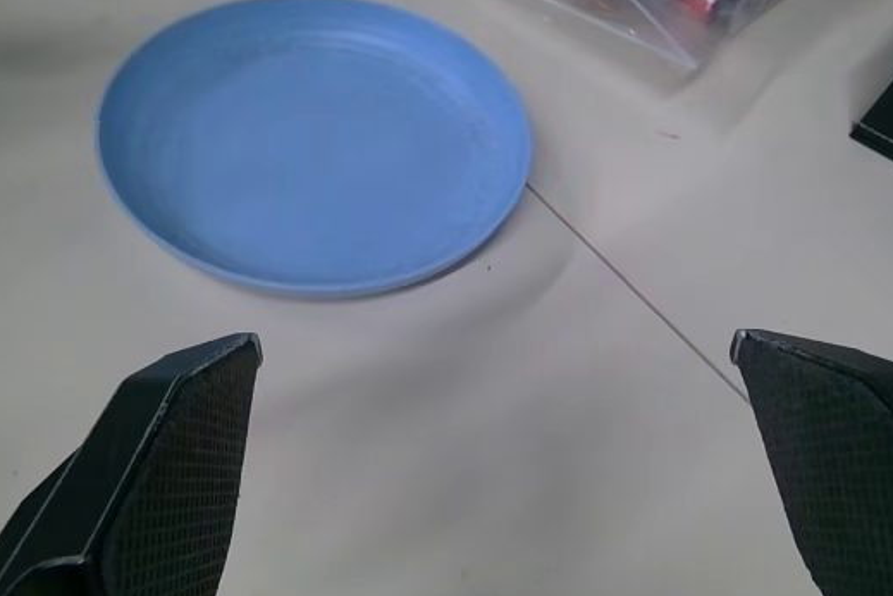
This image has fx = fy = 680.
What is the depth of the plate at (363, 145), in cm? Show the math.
Actual span ≈ 19.9 cm
Opposite edges: (97, 145), (530, 145)
Apparent span = 530 - 97 = 433 px
Distance from the camera = focal length × actual span / apparent span = 680 × 19.9 / 433 = 31.3 cm
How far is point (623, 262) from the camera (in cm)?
32.6
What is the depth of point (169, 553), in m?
0.07
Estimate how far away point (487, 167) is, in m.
0.33
